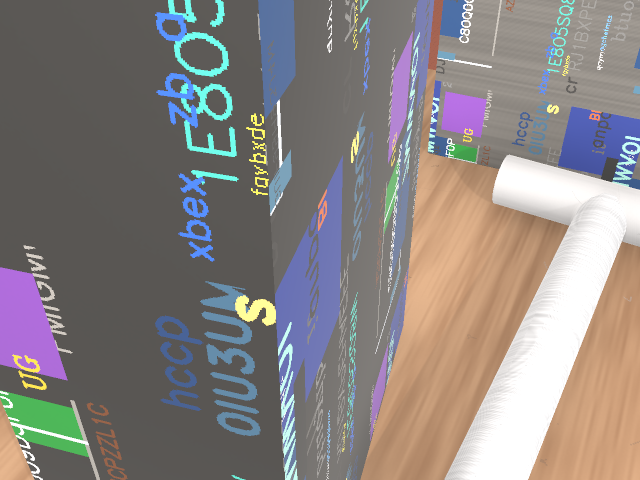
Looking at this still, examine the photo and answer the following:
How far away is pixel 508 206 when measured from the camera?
39.2 centimetres

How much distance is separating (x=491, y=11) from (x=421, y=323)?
0.540 feet

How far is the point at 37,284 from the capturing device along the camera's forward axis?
0.415 ft

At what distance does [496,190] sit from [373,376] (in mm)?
169

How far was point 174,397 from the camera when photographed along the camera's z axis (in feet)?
0.445

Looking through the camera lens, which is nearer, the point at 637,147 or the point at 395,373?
the point at 395,373

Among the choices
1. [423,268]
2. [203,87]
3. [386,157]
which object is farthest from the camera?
[423,268]

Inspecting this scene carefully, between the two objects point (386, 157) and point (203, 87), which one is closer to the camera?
point (203, 87)

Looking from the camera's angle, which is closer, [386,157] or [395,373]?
[386,157]

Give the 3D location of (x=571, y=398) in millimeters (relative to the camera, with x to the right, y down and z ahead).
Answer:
(101, 64, 298)

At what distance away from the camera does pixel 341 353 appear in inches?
7.10

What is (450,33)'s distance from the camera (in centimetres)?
39.1

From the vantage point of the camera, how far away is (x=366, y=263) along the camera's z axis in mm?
194

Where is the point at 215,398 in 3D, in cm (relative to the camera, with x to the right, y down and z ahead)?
(-1.9, 2.8, 13.2)

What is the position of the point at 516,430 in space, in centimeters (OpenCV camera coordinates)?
(6.8, 6.6, 25.6)

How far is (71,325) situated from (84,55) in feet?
0.180

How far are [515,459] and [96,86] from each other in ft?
0.662

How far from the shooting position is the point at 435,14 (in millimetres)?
2933

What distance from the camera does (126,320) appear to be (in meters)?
0.126

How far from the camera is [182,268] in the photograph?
11.4 cm

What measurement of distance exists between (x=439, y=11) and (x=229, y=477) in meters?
3.009

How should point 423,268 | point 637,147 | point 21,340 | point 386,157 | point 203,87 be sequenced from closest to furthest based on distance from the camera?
point 203,87 < point 21,340 < point 386,157 < point 423,268 < point 637,147
